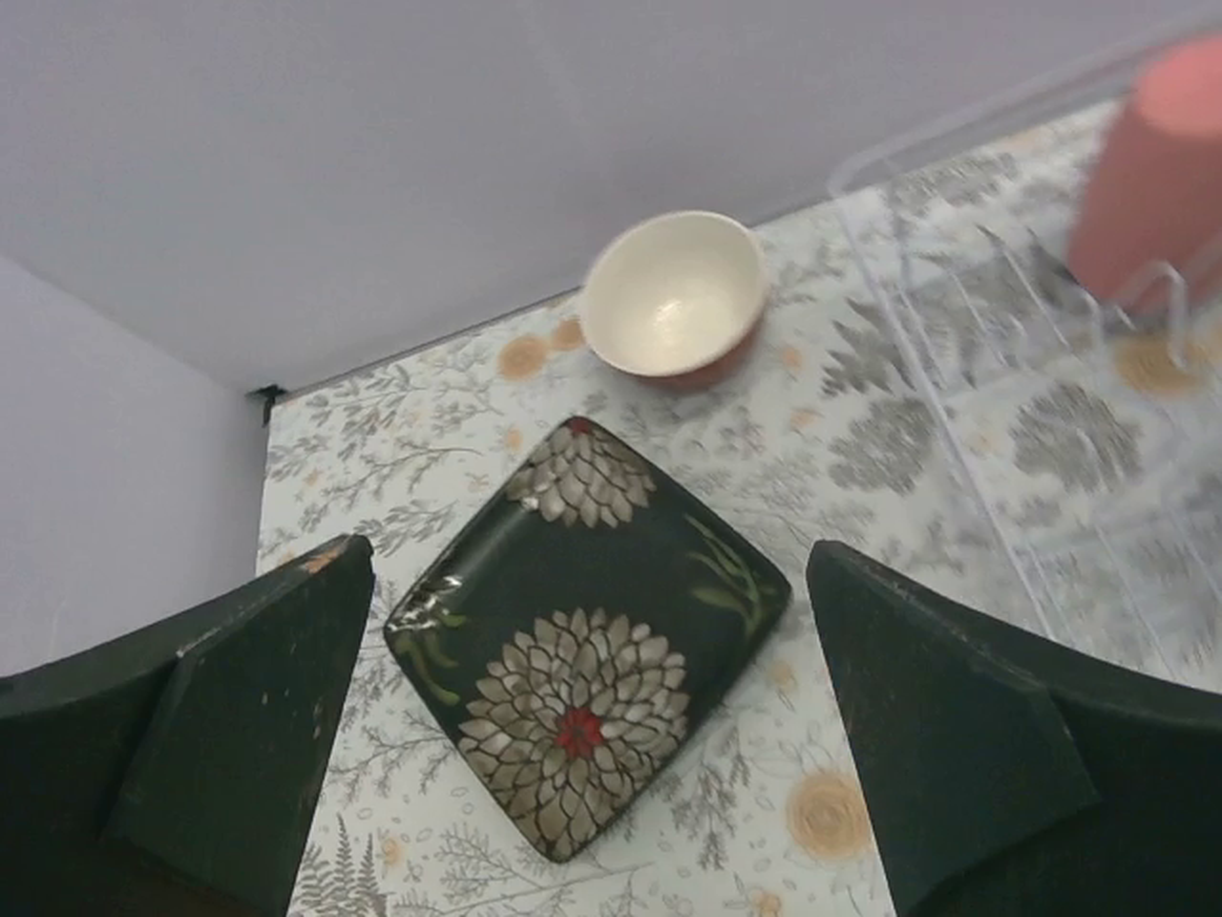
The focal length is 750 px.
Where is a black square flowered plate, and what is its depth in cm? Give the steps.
Location: (596, 610)
Edge pixels: (466, 757), (695, 499)
Size in pixels = sqrt((695 - 466)^2 + (757 - 499)^2) = 345 px
Physical size ≈ 19.3 cm
Distance = focal length * physical size / size in pixels = 750 * 19.3 / 345 = 42.0 cm
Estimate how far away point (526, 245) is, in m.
0.542
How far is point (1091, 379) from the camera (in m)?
0.395
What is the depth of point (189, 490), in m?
0.577
